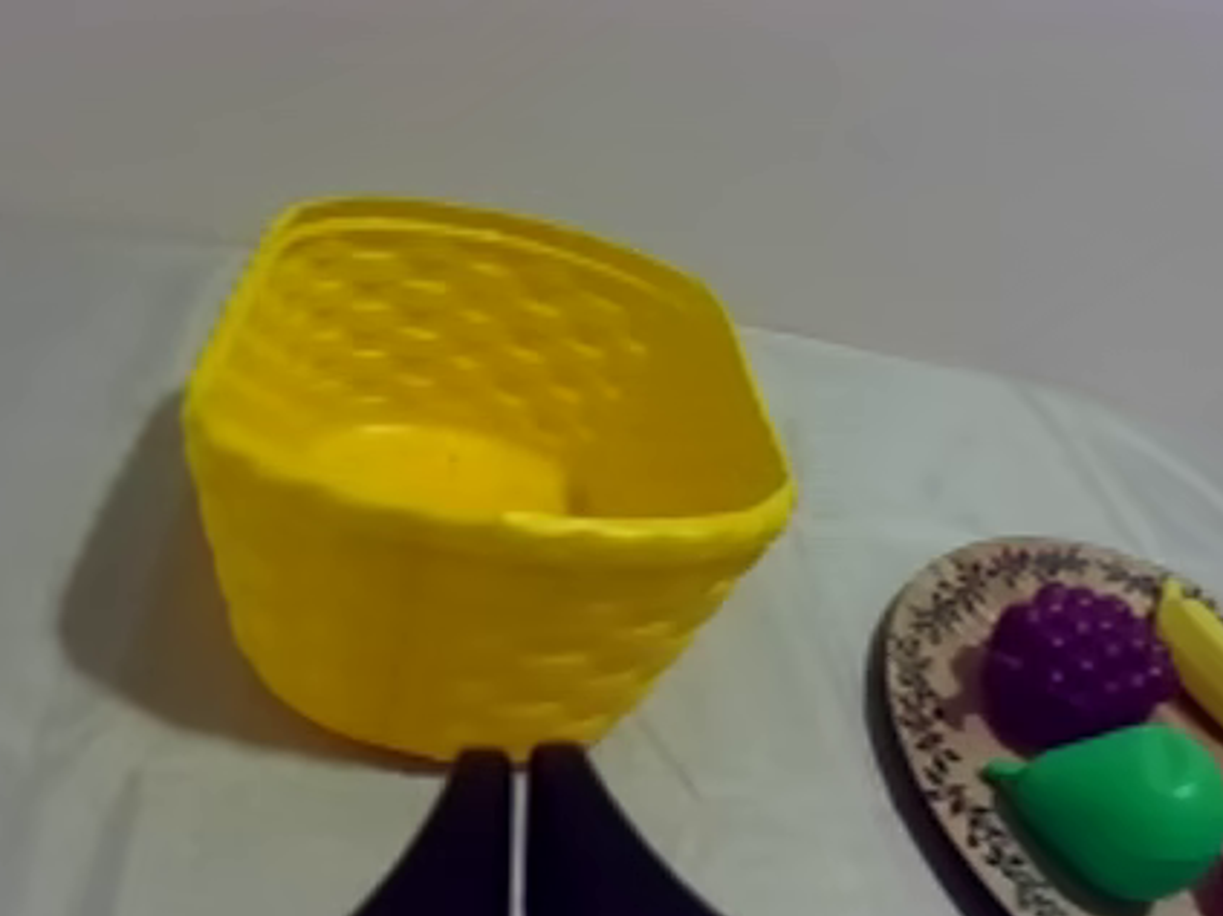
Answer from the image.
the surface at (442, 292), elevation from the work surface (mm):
72
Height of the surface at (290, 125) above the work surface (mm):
81
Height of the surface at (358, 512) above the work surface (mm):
110
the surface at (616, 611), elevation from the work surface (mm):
85
